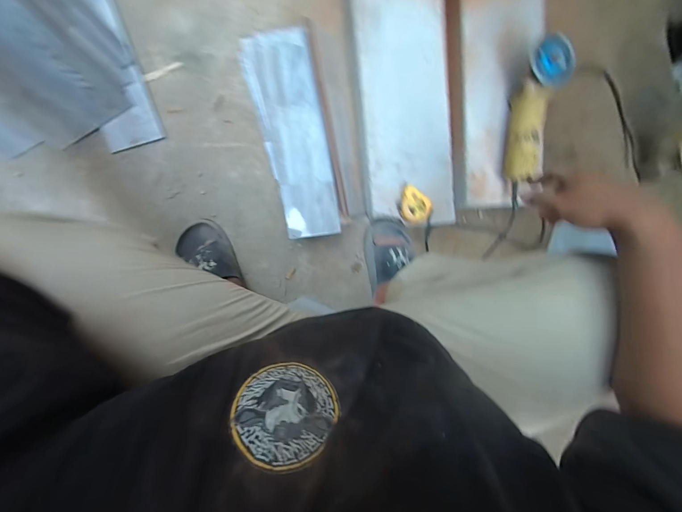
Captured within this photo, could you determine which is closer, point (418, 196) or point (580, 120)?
point (418, 196)

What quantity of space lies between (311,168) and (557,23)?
843mm

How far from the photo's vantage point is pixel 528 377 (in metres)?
0.38

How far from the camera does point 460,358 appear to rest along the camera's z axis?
425 mm

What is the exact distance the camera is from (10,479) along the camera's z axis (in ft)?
0.44

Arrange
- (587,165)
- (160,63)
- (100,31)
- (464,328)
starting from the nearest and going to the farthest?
(464,328) < (100,31) < (160,63) < (587,165)

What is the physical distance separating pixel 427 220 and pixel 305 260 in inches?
12.14

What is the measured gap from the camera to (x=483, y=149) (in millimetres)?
685

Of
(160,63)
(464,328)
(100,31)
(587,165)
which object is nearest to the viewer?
(464,328)

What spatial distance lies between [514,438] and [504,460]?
0.04m

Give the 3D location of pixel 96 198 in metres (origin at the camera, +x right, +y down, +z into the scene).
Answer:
(-0.538, -0.127, 0.641)

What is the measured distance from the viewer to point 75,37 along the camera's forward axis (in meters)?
0.51

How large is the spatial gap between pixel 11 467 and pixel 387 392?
22.8 cm

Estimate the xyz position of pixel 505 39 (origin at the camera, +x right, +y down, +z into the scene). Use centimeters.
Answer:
(37.2, -48.9, 65.8)

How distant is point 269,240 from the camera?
2.320 feet

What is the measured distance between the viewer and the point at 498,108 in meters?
0.68

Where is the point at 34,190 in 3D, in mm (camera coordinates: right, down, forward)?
(-654, -139, 621)

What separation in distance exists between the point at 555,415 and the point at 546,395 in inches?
0.98

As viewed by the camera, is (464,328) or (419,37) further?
(419,37)

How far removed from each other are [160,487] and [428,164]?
67.9 cm

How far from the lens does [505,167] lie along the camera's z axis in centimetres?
67.7

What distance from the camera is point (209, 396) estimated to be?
0.22 m
